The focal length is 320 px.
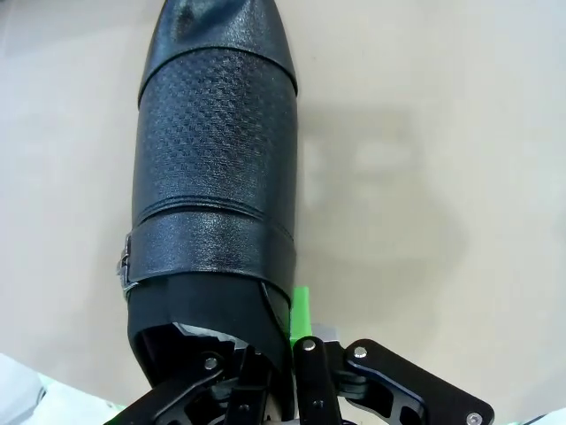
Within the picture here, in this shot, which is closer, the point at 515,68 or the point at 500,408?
the point at 515,68

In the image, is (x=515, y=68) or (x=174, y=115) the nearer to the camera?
(x=174, y=115)

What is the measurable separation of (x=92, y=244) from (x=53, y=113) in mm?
102

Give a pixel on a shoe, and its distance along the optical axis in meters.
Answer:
(212, 177), 0.111 meters

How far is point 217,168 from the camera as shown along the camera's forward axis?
11.2 centimetres

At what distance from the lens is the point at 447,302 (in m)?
0.19

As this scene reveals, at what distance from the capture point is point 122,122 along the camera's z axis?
18.2cm

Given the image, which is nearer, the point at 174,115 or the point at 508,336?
the point at 174,115

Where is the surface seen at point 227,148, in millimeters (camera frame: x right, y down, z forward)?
(-21, -25, 114)

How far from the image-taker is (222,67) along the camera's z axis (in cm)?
11.8

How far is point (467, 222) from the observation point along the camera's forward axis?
18.1cm

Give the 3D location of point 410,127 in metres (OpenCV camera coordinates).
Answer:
(0.073, -0.052, 0.171)

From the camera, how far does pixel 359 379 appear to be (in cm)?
9.0

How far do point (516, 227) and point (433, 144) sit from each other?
3.36 inches

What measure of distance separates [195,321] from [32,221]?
0.686 ft

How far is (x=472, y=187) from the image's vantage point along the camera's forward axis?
0.18 m

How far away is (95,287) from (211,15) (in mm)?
203

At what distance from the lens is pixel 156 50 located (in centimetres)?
12.7
